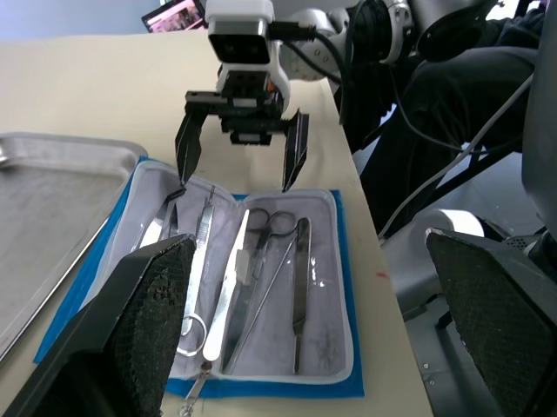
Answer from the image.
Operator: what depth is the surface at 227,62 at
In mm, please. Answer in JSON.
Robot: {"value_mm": 257}
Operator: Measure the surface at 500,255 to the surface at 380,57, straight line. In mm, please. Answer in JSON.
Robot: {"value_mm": 327}
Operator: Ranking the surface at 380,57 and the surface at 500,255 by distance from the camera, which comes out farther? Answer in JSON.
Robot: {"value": "surface at 380,57"}
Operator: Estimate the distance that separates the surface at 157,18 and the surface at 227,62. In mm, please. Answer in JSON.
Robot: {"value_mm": 845}
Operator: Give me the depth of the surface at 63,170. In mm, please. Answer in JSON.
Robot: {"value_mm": 346}
